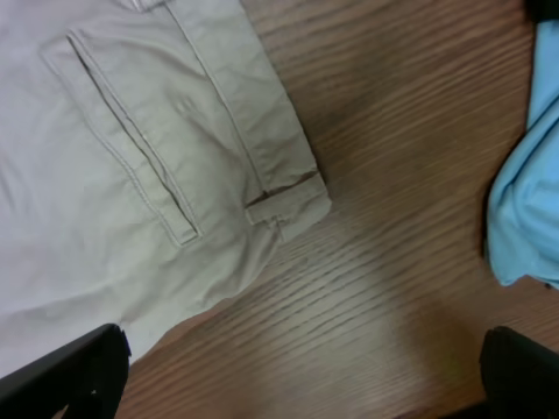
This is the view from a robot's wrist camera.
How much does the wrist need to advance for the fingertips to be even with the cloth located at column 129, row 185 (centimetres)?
16.5 cm.
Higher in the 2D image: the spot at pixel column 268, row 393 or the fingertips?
The fingertips.
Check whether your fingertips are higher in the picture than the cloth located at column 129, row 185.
No.
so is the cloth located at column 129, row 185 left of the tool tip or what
Yes.
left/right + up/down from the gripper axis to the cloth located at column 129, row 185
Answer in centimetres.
11.9 cm left, then 2.1 cm down.
